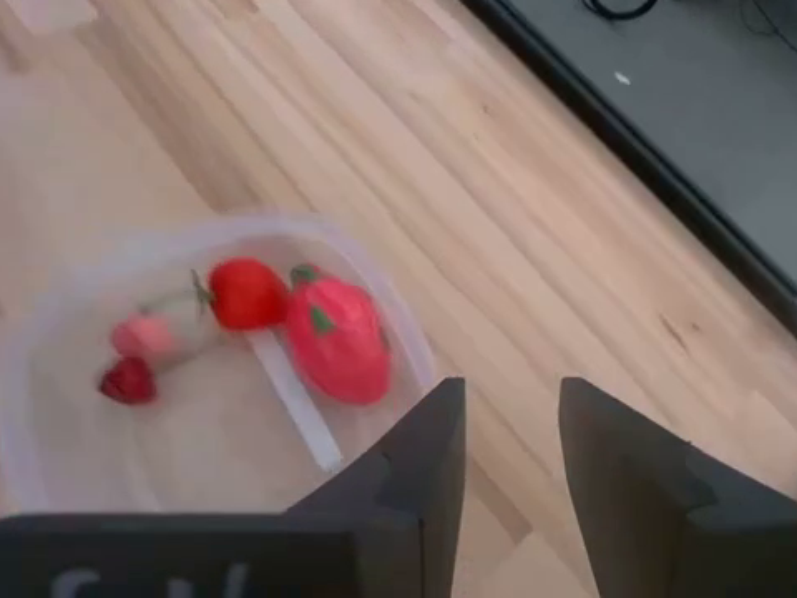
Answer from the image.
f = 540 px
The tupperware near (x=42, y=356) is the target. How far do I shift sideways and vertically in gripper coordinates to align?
Left 220 mm; down 61 mm.
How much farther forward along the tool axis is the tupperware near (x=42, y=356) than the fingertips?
139 mm.
